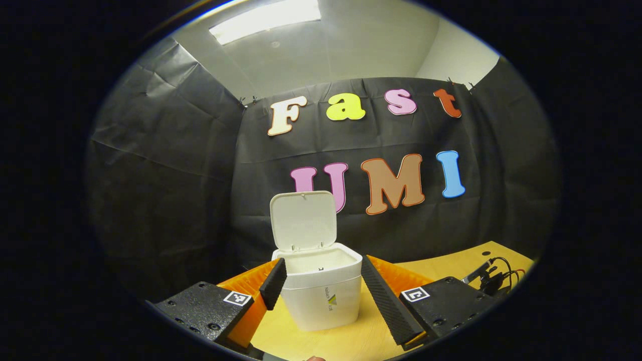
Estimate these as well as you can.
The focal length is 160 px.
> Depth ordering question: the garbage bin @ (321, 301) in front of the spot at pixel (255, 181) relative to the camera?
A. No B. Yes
B.
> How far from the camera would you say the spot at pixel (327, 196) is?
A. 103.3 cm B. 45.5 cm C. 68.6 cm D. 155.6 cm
B.
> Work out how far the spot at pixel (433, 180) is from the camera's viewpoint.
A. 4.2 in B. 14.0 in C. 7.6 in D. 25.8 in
D.
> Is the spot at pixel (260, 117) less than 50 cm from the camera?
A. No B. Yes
A.
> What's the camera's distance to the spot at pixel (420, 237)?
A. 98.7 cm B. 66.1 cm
B.
